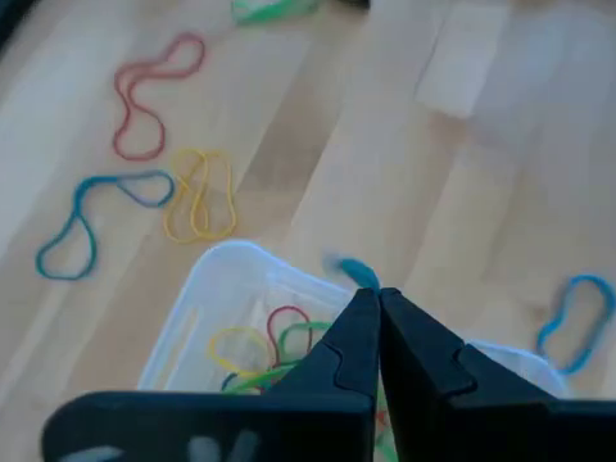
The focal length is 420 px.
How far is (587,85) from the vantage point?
316mm

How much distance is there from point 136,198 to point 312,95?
0.157 meters

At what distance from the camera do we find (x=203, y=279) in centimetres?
29.8

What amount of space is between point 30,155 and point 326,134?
23.4 centimetres

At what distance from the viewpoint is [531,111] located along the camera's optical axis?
1.028 ft

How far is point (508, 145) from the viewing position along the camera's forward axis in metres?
0.307

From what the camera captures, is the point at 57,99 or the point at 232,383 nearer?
the point at 232,383

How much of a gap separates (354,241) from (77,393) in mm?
216

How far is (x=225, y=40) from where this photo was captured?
0.351 m

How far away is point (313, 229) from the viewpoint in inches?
11.87

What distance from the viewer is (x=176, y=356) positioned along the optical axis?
28.5cm

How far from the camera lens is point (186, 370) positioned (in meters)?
0.282

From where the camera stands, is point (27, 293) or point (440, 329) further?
point (27, 293)

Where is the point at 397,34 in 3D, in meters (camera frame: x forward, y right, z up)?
(0.341, 0.074, 0.163)

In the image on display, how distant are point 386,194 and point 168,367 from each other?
195 millimetres

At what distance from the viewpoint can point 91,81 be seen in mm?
349

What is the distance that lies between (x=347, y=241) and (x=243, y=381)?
0.118 metres

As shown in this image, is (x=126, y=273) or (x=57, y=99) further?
(x=57, y=99)

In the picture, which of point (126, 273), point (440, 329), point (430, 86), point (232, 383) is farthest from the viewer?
point (430, 86)

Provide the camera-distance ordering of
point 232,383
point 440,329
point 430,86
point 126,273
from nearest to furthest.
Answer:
point 440,329 < point 232,383 < point 126,273 < point 430,86

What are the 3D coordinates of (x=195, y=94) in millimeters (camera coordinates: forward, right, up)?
(339, -90, 110)

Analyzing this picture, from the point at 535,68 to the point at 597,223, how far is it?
13.2cm

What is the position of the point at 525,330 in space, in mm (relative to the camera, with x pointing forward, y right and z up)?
(271, 146, -67)
